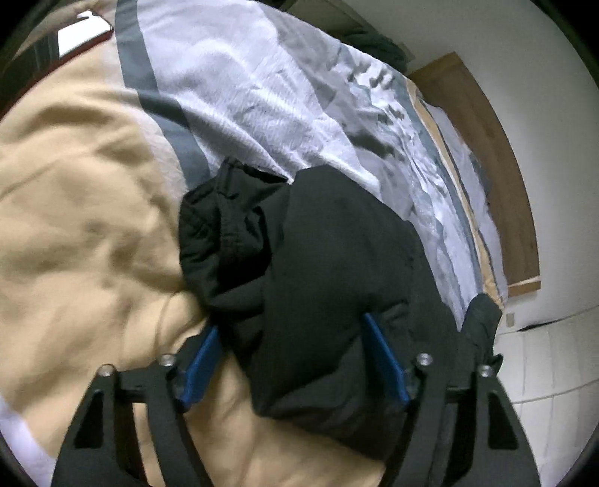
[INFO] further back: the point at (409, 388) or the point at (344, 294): The point at (344, 294)
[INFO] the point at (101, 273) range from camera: 8.3 centimeters
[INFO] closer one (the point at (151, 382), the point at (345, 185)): The point at (151, 382)
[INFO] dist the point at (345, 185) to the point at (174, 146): 10.8 centimeters
